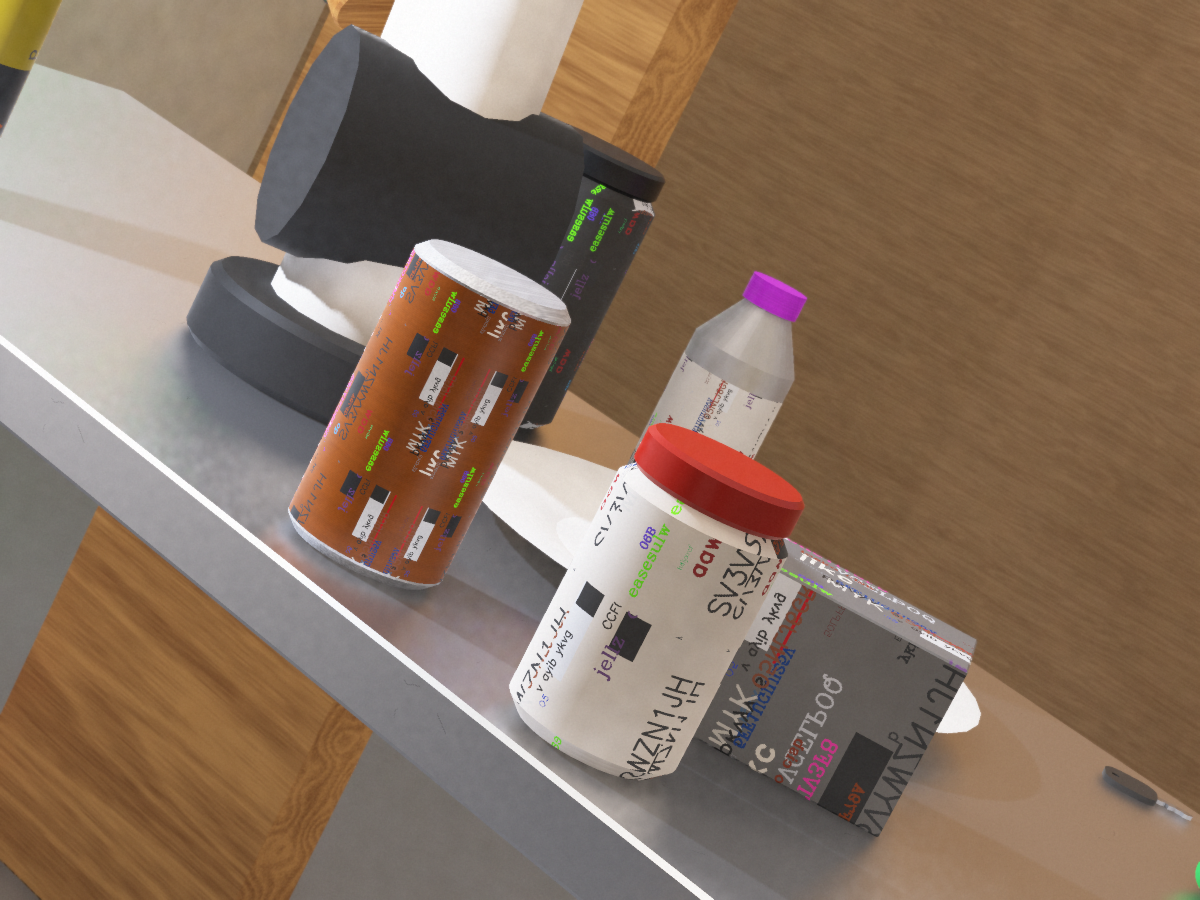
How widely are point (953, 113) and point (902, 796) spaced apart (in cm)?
366.1

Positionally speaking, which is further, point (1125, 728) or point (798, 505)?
point (1125, 728)

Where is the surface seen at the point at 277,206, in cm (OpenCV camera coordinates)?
(-14.7, -11.1, 126.1)

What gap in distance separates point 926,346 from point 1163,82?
587 mm

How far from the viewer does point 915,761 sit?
3.401 ft

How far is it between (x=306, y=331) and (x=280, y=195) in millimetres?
72

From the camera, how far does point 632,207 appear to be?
140.5 centimetres

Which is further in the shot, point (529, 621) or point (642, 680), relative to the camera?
point (529, 621)

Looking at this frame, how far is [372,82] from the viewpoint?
48.23 inches

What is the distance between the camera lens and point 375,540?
103.8cm

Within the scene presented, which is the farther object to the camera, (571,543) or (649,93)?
(649,93)

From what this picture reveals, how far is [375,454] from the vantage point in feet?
3.39

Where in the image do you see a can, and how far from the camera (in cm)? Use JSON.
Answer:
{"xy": [428, 415], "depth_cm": 102.8}

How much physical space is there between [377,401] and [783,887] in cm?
24.2

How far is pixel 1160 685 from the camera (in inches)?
174.48

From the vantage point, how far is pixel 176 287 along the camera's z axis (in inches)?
53.49

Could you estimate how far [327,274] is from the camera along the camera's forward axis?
4.125 ft

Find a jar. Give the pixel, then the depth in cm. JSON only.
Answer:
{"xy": [656, 604], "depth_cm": 94.1}

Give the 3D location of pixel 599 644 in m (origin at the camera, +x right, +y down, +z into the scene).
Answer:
(0.000, 0.067, 0.947)
